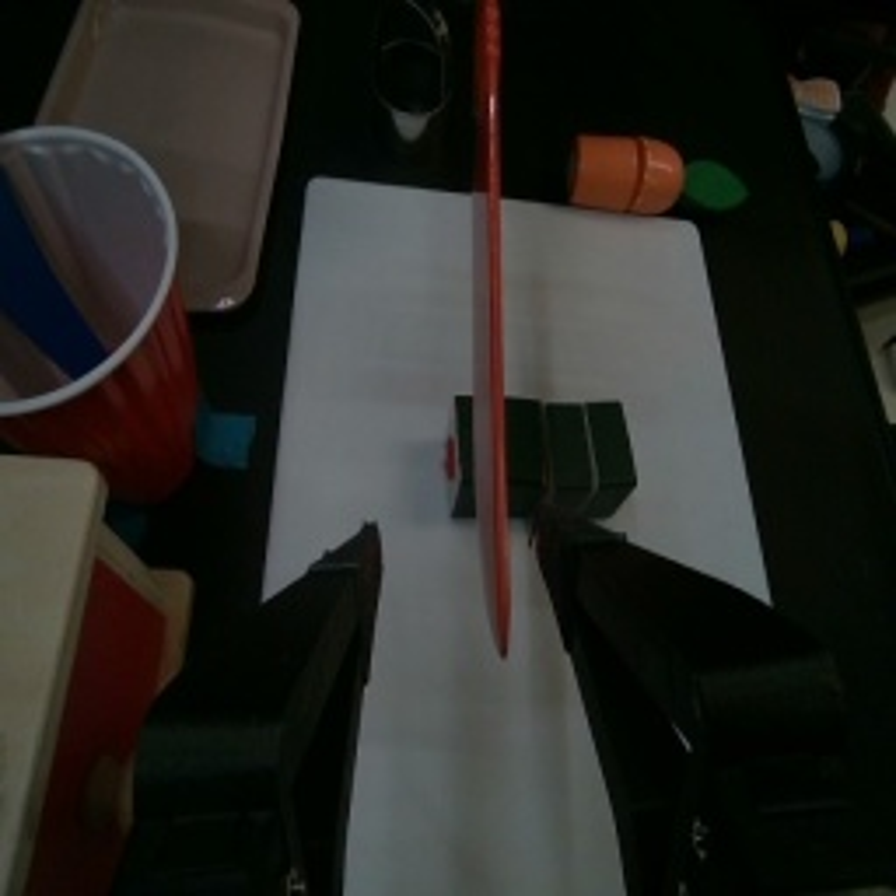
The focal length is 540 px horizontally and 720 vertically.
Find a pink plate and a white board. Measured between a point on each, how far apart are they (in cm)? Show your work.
Pink plate: at (155, 71), depth ≈ 40.4 cm
White board: at (386, 316), depth ≈ 36.0 cm
Gap across the image ≈ 23.4 cm
Depth gap = 40.4 − 36.0 = 4.4 cm
Total distance = √(gap across the image² + depth gap²) = √(23.4² + 4.4²) = 23.8 cm
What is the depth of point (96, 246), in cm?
26.9
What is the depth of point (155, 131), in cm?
38.7
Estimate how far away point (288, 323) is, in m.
0.351
